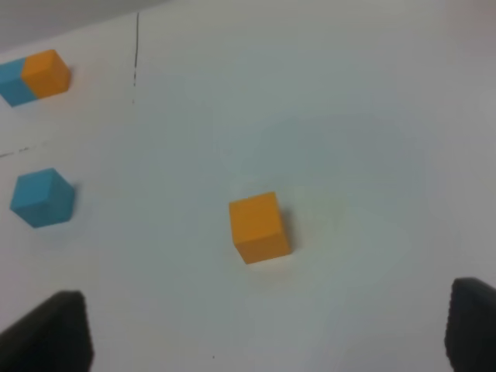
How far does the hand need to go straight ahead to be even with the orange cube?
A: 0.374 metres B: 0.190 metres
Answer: B
